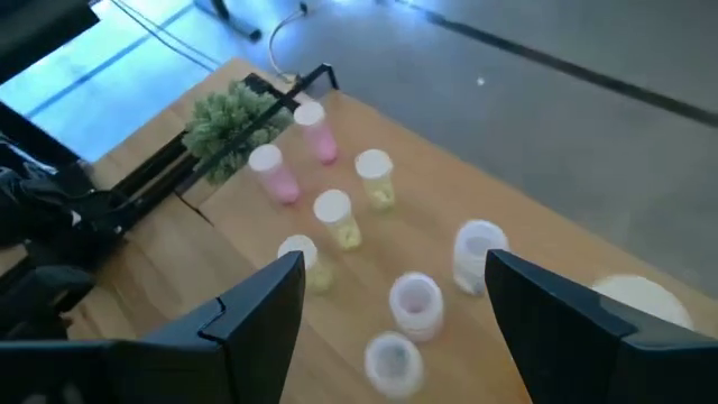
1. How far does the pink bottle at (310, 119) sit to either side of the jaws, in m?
left 0.058 meters
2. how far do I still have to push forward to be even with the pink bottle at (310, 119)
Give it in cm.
around 22.0 centimeters
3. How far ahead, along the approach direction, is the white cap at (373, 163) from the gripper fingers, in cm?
around 17.2 centimeters
